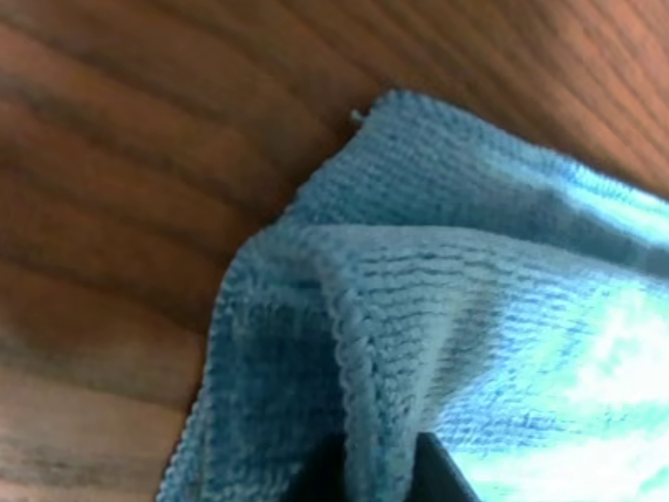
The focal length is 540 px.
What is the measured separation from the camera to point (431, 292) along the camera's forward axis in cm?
9.5

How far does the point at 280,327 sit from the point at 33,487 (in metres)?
0.053

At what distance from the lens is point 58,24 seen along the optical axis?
77 millimetres

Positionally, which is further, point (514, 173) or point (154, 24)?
point (514, 173)

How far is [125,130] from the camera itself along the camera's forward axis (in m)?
0.085

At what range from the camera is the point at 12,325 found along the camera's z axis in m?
0.087

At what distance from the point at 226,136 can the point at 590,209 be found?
0.095 metres

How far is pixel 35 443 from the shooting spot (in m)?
0.095

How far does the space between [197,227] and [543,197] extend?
0.079 meters

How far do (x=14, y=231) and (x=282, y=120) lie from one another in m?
0.045

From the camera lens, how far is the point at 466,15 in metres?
0.105

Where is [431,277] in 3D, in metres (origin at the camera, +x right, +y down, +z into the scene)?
(0.017, 0.005, 0.095)

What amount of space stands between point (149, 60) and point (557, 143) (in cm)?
9.4

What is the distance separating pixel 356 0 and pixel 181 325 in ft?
0.215

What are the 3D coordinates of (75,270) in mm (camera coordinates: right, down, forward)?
(-41, 3, 89)

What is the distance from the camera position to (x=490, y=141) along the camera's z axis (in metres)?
0.113

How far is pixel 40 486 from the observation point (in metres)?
0.098

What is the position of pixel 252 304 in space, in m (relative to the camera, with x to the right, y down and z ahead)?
(-0.014, 0.009, 0.093)

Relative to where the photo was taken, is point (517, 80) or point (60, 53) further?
point (517, 80)

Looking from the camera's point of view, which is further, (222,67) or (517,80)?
(517,80)

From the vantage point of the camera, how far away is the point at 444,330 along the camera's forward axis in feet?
0.328
